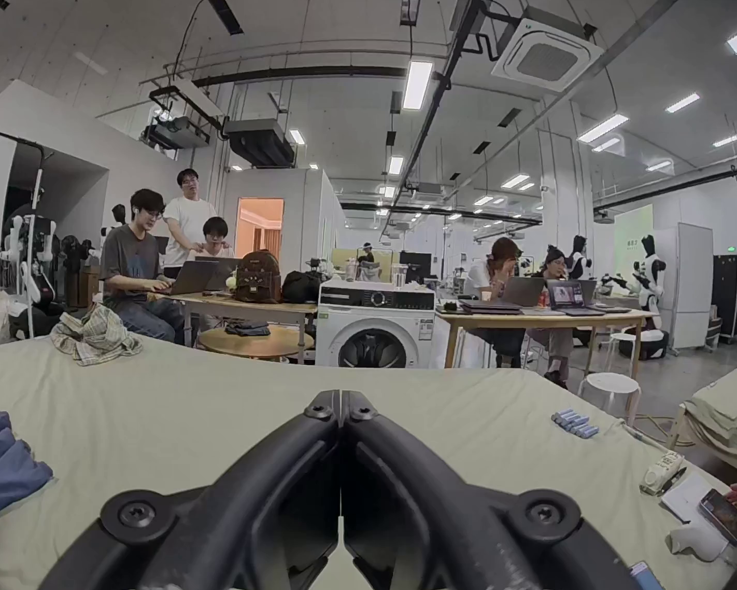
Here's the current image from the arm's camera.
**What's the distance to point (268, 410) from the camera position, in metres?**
0.693

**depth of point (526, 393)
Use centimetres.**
87.1

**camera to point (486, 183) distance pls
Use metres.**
7.672

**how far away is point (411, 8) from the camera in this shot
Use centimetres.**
326.3

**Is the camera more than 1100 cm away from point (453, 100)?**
nope

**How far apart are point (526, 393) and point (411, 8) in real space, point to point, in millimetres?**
5525

